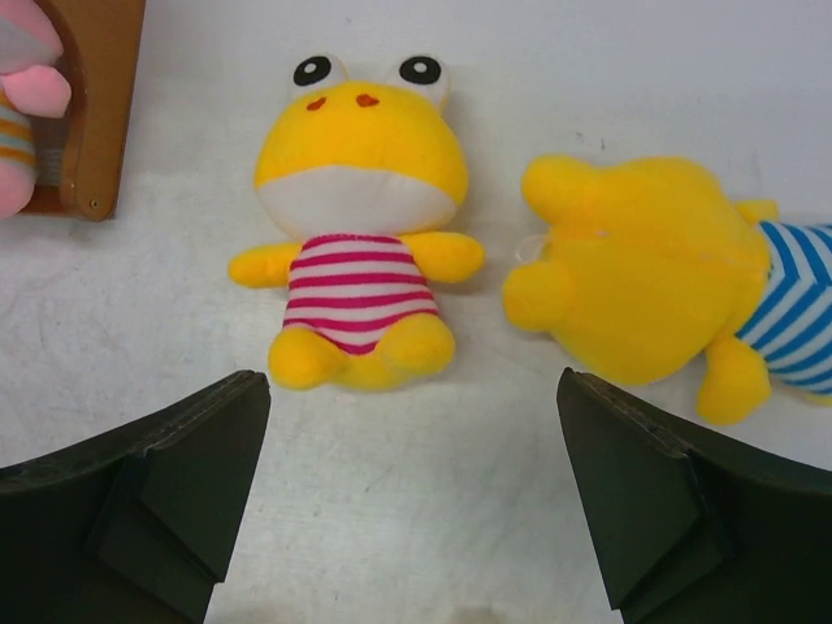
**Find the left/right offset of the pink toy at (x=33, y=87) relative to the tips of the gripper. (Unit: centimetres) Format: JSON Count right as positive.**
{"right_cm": -22.3}

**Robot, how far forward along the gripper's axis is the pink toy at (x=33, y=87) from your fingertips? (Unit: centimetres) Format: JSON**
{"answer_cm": 21.3}

